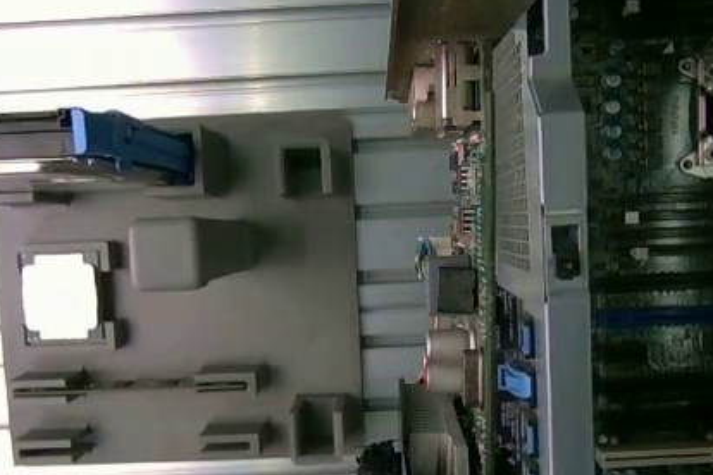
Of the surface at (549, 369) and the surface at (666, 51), the surface at (666, 51) is lower.
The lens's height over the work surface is 41.0 centimetres.
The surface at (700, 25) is 1.6 centimetres above the work surface.
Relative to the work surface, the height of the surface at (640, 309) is 1.6 centimetres.
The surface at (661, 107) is 1.5 centimetres above the work surface.
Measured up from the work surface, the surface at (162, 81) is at 0.0 centimetres.
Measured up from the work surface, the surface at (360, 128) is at 0.0 centimetres.
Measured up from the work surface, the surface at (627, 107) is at 1.5 centimetres.
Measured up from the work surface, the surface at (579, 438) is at 16.4 centimetres.
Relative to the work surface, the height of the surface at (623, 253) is 1.6 centimetres.
